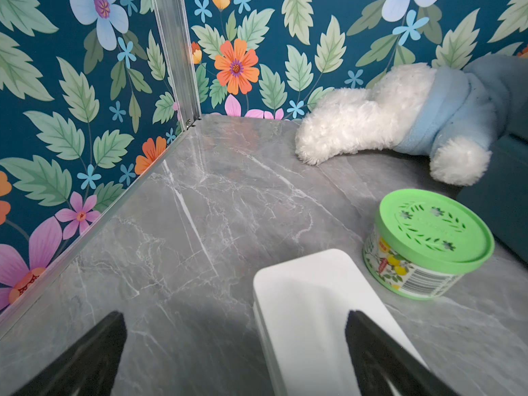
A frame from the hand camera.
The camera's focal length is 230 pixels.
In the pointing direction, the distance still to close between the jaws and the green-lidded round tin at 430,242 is 6.4 centimeters.
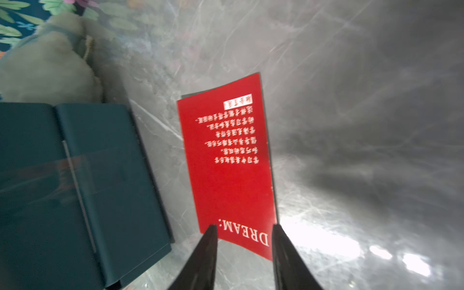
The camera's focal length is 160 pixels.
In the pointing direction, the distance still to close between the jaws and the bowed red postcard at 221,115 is 8.0 centimeters.
